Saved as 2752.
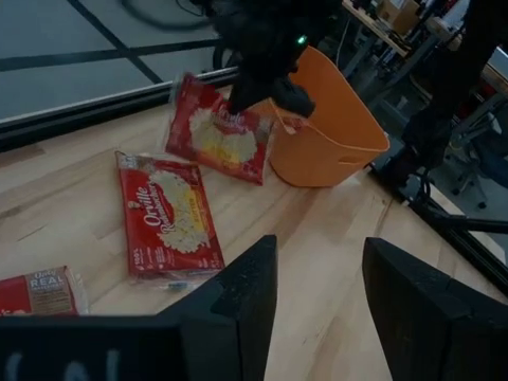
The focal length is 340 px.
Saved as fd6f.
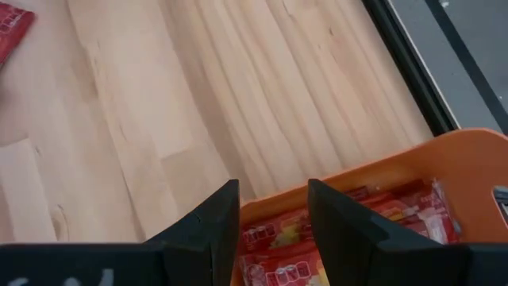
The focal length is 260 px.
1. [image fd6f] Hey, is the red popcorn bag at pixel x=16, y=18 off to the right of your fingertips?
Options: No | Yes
No
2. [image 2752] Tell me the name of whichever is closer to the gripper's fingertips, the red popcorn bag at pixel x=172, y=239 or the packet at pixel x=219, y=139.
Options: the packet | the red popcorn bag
the red popcorn bag
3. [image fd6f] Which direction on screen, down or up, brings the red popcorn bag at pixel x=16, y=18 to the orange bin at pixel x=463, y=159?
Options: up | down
down
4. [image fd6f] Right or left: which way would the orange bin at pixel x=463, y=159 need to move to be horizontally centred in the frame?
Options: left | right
left
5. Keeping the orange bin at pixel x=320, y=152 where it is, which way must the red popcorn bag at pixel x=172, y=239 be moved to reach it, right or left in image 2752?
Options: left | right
right
